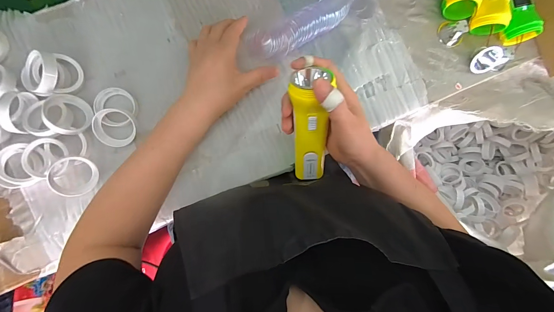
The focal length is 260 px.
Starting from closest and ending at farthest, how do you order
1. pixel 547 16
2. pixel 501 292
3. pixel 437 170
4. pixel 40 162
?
pixel 501 292 < pixel 40 162 < pixel 547 16 < pixel 437 170

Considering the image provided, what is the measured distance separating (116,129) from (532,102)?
72.4 cm

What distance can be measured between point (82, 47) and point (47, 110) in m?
0.10

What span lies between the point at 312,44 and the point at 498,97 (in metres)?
0.39

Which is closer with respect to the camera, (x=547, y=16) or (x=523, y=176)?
(x=547, y=16)

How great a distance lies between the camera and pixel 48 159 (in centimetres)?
34.8

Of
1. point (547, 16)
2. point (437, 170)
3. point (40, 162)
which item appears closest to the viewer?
point (40, 162)

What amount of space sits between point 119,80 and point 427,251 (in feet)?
1.41

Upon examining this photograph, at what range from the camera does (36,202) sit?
355mm

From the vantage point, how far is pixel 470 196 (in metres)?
0.59

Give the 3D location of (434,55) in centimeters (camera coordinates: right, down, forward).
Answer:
(25.6, -16.3, 42.3)

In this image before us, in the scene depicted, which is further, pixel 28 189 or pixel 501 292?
pixel 28 189

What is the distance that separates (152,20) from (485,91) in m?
0.60

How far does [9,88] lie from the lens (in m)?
0.34

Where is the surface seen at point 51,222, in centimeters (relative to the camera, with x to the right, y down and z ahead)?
(-30.4, 9.0, 35.1)

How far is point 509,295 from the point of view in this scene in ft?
0.61

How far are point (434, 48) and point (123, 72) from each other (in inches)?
18.95

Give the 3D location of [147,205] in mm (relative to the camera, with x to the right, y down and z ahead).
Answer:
(-154, 59, 309)

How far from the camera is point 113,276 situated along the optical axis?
9.24 inches

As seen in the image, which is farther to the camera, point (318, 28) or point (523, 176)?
point (523, 176)

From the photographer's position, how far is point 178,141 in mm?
317

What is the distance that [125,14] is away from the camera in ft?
1.21

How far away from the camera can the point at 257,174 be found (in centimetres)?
39.5
